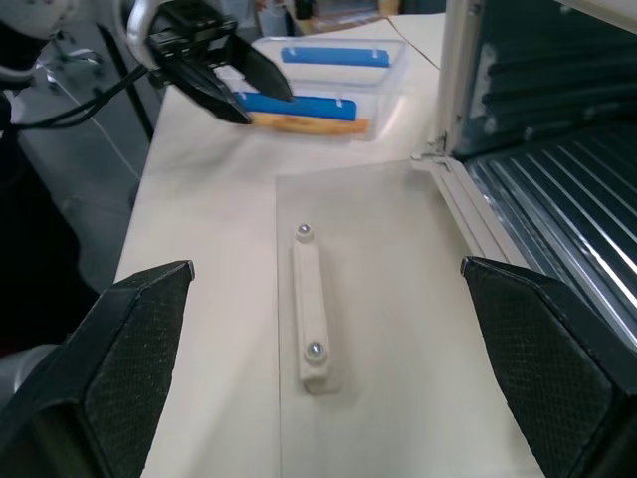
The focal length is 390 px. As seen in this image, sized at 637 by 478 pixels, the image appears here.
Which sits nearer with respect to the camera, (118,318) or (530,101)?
(118,318)

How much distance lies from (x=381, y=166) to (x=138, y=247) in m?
0.236

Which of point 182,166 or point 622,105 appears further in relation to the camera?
point 182,166

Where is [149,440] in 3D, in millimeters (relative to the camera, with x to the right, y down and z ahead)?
(-30, 38, 73)

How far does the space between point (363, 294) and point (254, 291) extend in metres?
0.079

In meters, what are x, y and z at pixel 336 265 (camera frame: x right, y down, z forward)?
(0.019, 0.021, 0.296)

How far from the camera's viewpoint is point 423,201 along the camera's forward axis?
340 mm

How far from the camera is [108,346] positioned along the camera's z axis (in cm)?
6.0

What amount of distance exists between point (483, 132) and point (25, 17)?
361mm

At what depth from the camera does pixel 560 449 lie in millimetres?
64

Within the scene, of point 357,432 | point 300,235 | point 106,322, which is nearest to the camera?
point 106,322

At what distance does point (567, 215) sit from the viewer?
270 millimetres

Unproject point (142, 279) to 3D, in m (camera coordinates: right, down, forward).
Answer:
(-0.034, 0.008, 0.079)

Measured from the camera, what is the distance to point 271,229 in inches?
13.09

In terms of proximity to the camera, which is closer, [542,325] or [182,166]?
[542,325]

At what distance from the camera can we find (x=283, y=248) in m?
0.314

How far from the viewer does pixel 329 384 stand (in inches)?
9.13

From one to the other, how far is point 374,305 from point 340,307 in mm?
23

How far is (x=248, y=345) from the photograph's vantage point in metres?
0.258

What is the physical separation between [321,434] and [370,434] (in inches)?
1.04

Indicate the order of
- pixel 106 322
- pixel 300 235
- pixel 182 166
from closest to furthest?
pixel 106 322 → pixel 300 235 → pixel 182 166

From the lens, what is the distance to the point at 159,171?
42.1 cm
